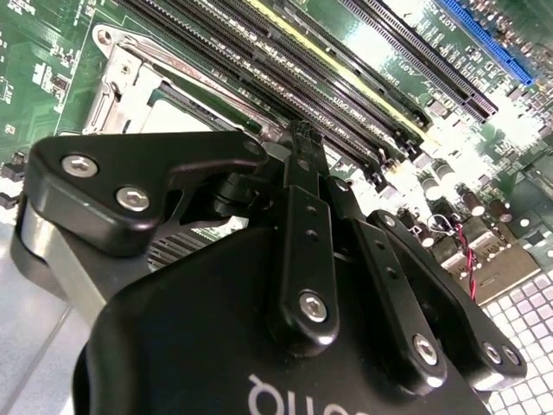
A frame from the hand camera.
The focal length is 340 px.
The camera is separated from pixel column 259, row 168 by 11.7 centimeters.
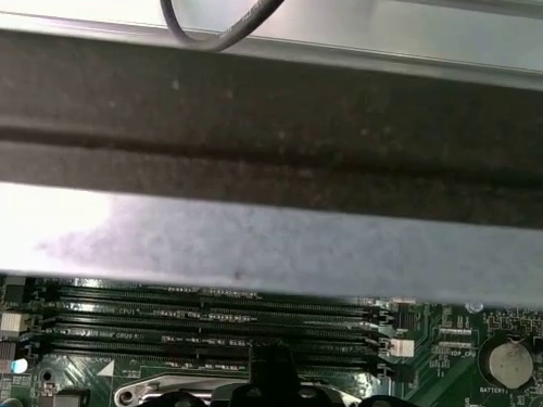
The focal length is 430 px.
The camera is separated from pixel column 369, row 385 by 18.3 centimeters.
